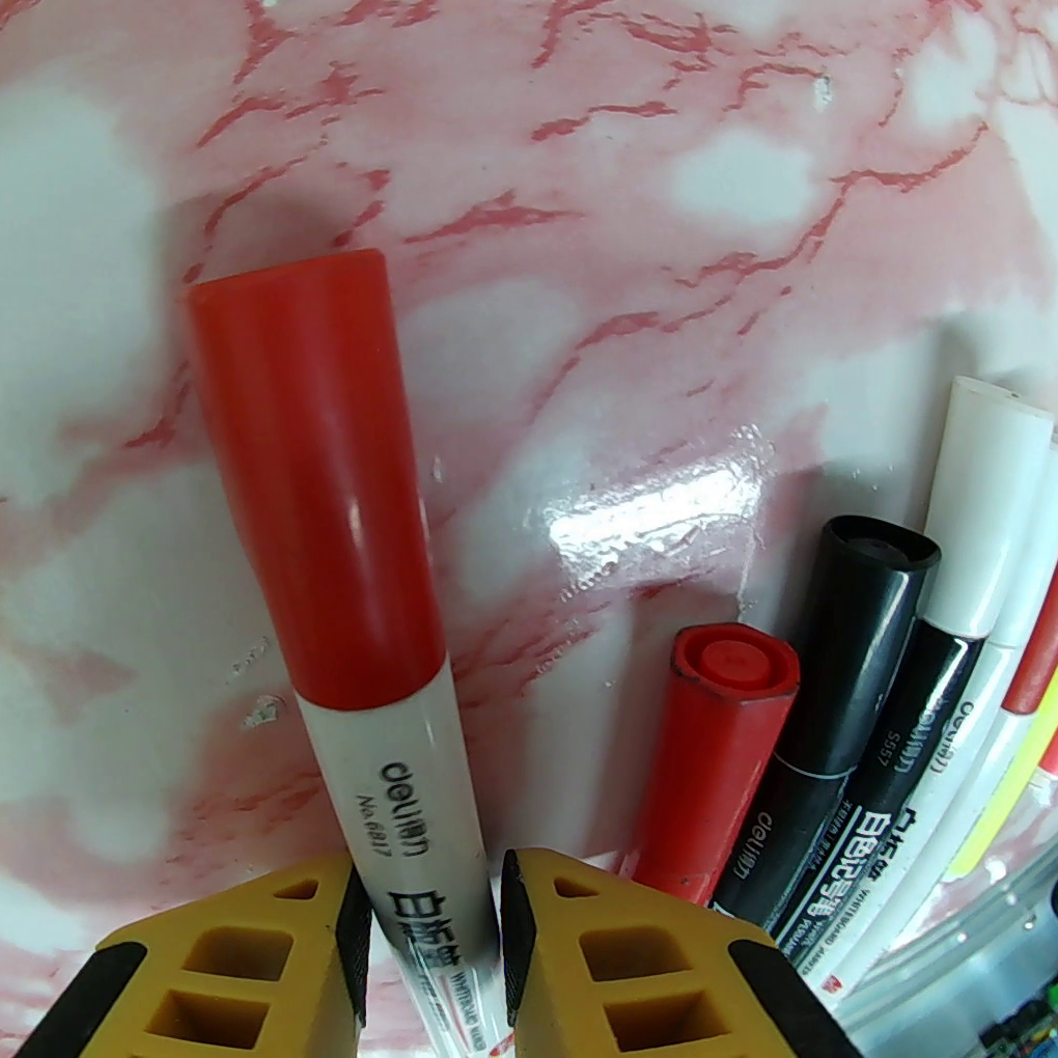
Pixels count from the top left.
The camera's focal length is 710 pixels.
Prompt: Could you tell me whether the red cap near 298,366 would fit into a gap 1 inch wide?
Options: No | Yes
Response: Yes

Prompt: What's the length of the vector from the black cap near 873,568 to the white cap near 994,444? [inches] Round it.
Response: 1 inch.

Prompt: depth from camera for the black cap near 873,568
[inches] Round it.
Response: 3 inches.

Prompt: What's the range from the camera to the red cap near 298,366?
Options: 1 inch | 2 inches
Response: 2 inches

